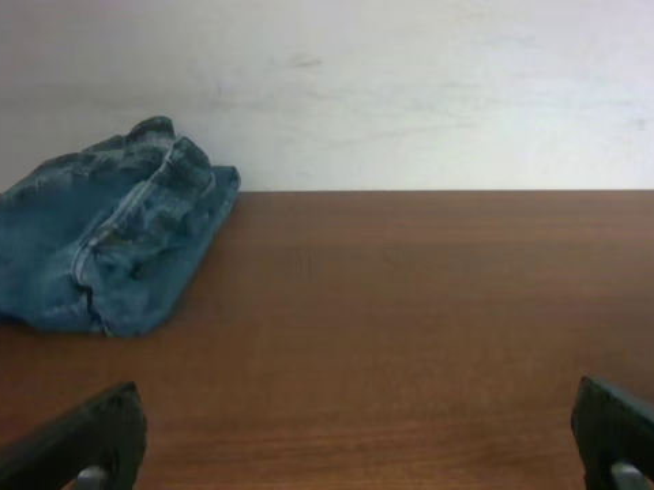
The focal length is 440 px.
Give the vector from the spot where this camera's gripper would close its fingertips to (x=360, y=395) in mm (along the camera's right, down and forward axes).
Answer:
(17, 72, 217)

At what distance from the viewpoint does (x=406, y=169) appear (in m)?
0.613

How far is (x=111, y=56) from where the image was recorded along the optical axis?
1.837ft

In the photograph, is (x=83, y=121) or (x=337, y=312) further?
(x=83, y=121)

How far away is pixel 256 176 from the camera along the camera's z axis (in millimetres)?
627

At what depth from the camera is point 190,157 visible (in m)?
0.480

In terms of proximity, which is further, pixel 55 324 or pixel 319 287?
pixel 319 287

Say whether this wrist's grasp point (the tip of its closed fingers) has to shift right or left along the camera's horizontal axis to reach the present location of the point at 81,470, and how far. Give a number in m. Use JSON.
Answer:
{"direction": "left", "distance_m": 0.049}

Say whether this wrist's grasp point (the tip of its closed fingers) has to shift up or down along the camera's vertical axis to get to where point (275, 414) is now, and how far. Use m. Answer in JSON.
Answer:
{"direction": "down", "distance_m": 0.080}

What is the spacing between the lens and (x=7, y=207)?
0.432 metres

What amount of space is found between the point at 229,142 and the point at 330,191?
150 mm

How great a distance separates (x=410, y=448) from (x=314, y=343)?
117 mm

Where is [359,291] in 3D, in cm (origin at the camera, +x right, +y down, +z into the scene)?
(3.1, 4.5, 42.0)

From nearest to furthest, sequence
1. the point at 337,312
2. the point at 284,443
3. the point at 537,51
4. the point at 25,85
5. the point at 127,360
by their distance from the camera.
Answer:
the point at 284,443 → the point at 127,360 → the point at 337,312 → the point at 537,51 → the point at 25,85

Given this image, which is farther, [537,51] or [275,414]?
[537,51]

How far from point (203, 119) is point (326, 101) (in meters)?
0.162

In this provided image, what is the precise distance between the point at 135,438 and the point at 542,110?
24.18 inches

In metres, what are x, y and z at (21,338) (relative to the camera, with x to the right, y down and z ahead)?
(-0.248, 0.076, 0.378)

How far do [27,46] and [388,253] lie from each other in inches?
19.70

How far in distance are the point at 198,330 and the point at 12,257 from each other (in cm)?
16.7

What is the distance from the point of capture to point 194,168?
0.482 metres

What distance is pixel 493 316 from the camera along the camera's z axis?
380 millimetres

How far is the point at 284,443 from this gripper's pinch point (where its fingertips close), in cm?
21.0

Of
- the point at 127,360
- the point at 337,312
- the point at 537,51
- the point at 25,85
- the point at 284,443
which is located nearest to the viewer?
the point at 284,443

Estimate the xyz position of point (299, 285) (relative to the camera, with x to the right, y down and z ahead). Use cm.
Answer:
(-2.6, 3.9, 43.2)

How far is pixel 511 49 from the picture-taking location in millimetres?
533

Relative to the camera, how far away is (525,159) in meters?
0.599
